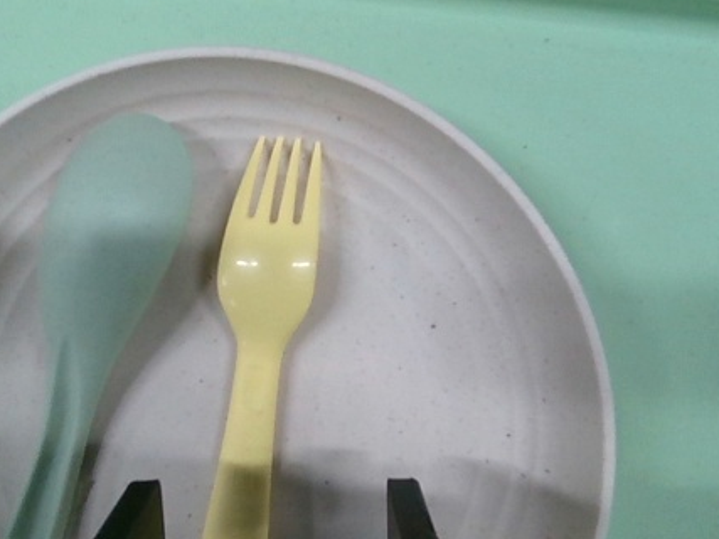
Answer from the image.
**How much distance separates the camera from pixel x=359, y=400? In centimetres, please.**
18.3 cm.

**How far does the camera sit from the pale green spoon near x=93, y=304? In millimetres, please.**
160 mm.

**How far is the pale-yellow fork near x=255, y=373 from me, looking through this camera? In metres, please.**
0.175 m.

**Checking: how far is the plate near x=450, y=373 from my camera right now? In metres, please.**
0.184 m.

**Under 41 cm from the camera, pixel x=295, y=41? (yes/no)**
Yes.

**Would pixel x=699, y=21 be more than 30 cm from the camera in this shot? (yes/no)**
No.

